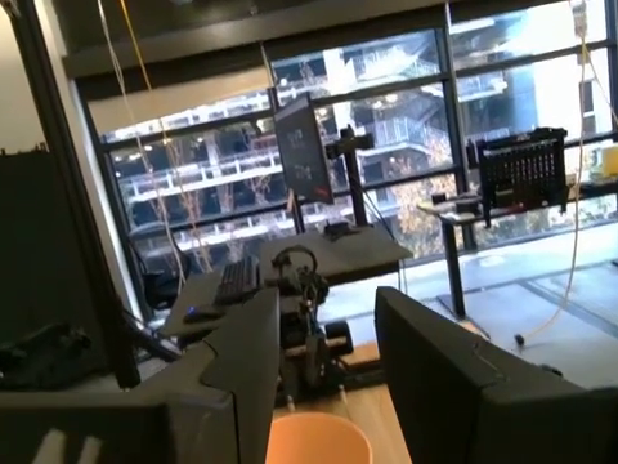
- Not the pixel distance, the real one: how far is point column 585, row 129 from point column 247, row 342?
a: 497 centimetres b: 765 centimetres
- a
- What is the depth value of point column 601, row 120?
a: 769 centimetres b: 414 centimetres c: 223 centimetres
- b
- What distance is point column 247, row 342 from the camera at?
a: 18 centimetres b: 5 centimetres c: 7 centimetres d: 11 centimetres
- c
